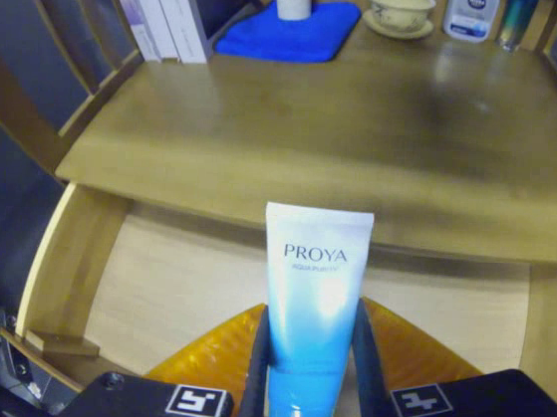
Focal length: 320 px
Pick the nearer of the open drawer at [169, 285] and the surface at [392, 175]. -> The surface at [392, 175]
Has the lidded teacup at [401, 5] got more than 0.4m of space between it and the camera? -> No
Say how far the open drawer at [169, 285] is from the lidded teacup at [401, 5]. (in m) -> 0.429m
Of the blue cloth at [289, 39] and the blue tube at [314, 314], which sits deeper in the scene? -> The blue cloth
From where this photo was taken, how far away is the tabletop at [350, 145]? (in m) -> 0.241m
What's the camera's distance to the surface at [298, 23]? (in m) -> 0.330m
